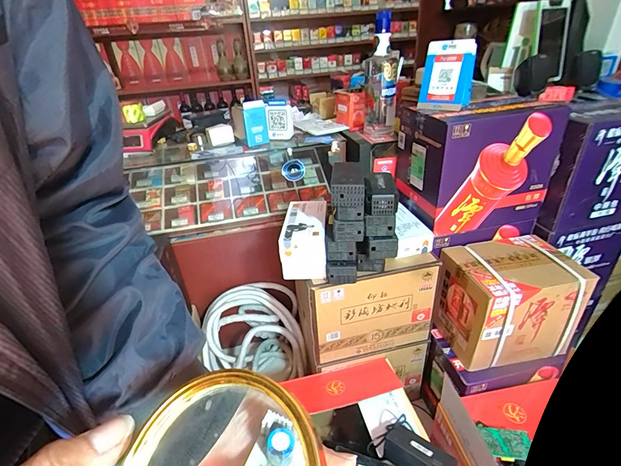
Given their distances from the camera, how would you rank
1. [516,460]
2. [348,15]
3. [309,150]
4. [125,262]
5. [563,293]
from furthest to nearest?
1. [348,15]
2. [309,150]
3. [563,293]
4. [516,460]
5. [125,262]

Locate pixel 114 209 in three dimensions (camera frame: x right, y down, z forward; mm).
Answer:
(-180, -22, 309)

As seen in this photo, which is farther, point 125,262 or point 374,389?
point 374,389

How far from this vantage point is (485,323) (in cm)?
87.0

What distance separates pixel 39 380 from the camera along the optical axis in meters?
0.178

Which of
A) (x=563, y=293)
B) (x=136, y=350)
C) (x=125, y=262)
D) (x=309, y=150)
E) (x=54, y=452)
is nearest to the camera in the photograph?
(x=54, y=452)

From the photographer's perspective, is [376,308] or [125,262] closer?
[125,262]

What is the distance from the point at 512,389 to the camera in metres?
0.961

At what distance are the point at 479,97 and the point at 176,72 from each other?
6.109 feet

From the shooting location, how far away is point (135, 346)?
25.6cm

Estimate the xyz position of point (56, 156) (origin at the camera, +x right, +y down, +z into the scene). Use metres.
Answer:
(-0.145, -0.043, 0.193)

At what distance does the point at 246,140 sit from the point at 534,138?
0.853 metres

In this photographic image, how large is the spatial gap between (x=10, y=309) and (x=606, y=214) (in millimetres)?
1336

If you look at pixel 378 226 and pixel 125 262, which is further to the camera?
pixel 378 226

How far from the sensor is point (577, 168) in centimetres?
92.4

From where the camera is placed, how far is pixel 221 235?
128.6 centimetres

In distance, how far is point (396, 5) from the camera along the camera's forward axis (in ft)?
6.367

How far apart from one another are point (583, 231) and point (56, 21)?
1.287 metres

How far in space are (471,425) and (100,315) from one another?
857 millimetres

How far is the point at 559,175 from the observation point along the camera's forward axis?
3.121 feet

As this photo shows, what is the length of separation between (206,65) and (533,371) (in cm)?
228.5

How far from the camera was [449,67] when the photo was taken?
2.955 feet

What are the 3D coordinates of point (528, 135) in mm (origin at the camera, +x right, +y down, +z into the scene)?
(573, -257, 887)
